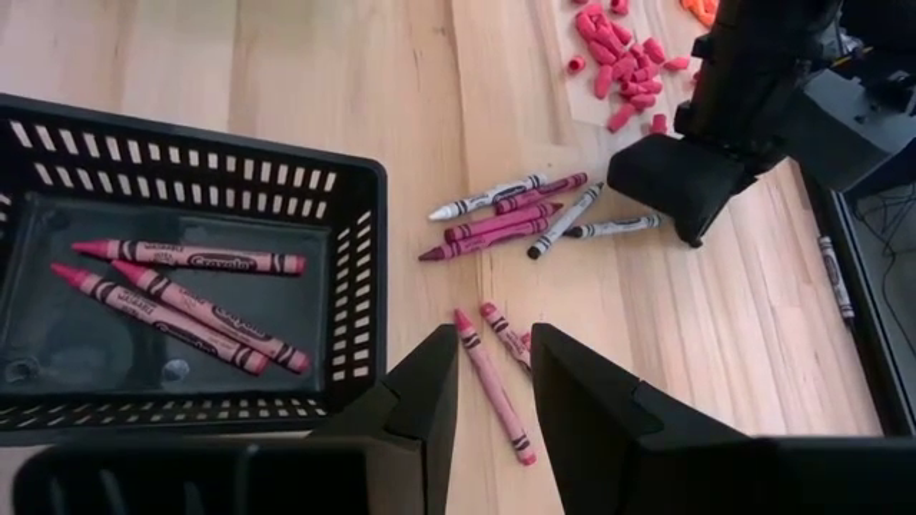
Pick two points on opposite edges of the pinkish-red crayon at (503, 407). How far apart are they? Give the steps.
Actual size: about 9.3 cm
Edge pixels: (456, 309), (530, 464)
Size in the image = sqrt((530 - 456)^2 + (464 - 309)^2) = 172 px
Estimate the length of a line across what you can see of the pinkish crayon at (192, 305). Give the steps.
Actual size: about 9.2 cm
Edge pixels: (112, 261), (306, 367)
Size in the image = sqrt((306 - 112)^2 + (367 - 261)^2) = 221 px
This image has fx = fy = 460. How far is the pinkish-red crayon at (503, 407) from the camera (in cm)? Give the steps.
Depth = focal length * actual size / size in the image = 460 * 9.3 / 172 = 24.9 cm
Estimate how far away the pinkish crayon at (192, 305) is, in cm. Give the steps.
Depth = focal length * actual size / size in the image = 460 * 9.2 / 221 = 19.1 cm
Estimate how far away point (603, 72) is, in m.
0.366
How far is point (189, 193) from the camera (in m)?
0.206
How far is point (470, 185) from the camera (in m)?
0.291
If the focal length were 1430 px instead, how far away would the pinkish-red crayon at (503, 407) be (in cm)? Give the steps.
Depth = focal length * actual size / size in the image = 1430 * 9.3 / 172 = 77.3 cm
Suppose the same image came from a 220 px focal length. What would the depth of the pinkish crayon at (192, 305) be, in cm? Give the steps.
Depth = focal length * actual size / size in the image = 220 * 9.2 / 221 = 9.2 cm
